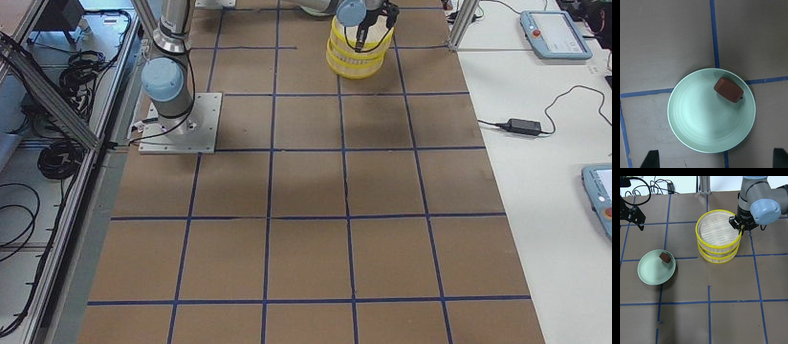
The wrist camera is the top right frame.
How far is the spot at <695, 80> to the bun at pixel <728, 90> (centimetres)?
approximately 8.1 centimetres
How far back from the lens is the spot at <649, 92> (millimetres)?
approximately 434 millimetres
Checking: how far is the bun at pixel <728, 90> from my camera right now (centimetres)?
approximately 39.3 centimetres
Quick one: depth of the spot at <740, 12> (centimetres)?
approximately 41.6 centimetres
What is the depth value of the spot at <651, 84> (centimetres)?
approximately 43.2 centimetres
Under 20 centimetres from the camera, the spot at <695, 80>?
no
